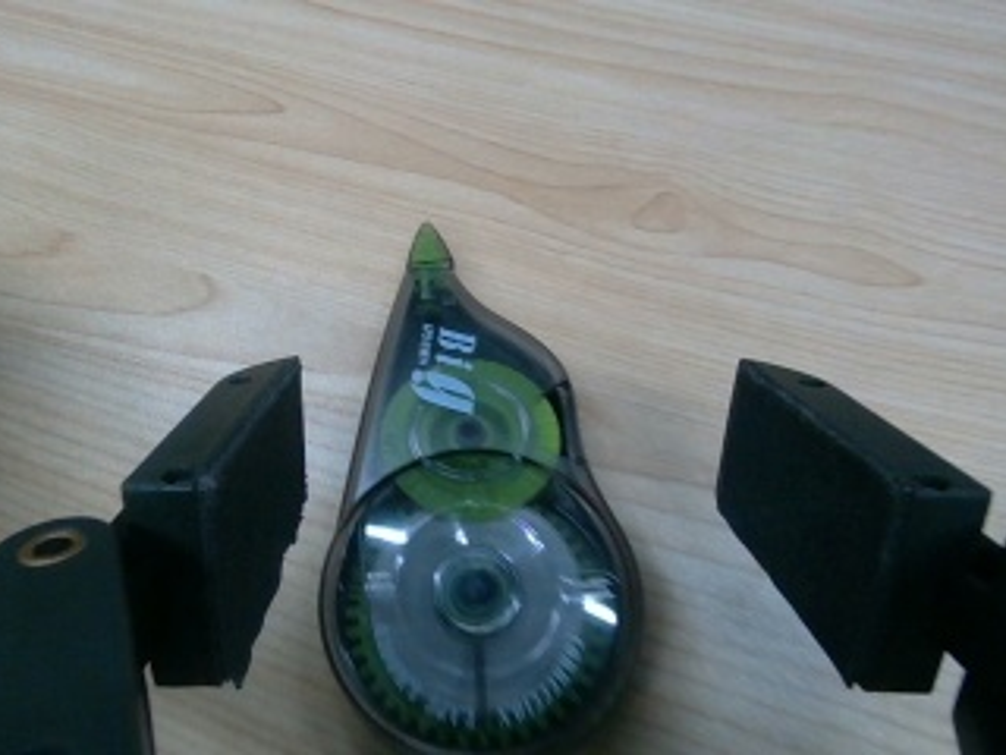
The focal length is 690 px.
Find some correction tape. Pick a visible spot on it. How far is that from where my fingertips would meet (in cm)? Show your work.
Where the fingertips would meet: pixel (499, 416), depth ≈ 11.2 cm
Correction tape: pixel (473, 533), depth ≈ 10.8 cm
Forward = object depth - fingertip depth = 10.8 - 11.2 = -0.4 cm
Right of the fingertips ≈ -0.4 cm
Down from the fingertips ≈ 1.8 cm
Distance = √(forward² + right² + down²) = √((-0.4)² + (-0.4)² + 1.8²) = 1.9 cm
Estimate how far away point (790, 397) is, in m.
0.09
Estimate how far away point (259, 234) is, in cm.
16.3
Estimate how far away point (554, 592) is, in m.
0.10
